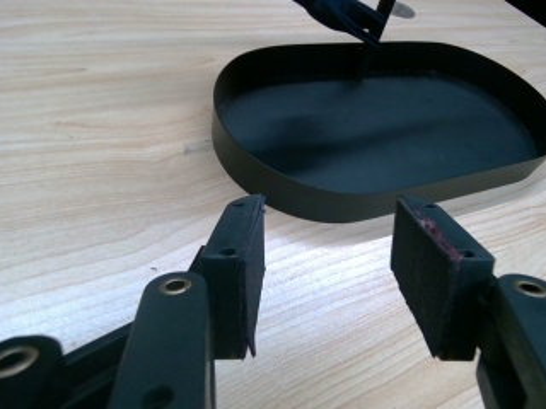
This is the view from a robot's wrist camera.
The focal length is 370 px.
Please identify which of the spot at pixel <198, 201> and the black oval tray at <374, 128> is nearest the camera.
The spot at pixel <198, 201>, it seems.
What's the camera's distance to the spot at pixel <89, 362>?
The spot at pixel <89, 362> sits about 0.062 m away.
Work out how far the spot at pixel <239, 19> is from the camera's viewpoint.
Maybe 0.366 m.
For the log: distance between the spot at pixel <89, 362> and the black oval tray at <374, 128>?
About 0.268 m.
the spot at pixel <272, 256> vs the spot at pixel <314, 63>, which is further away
The spot at pixel <314, 63> lies farther out.
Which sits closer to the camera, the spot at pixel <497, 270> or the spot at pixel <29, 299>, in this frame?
The spot at pixel <29, 299>.
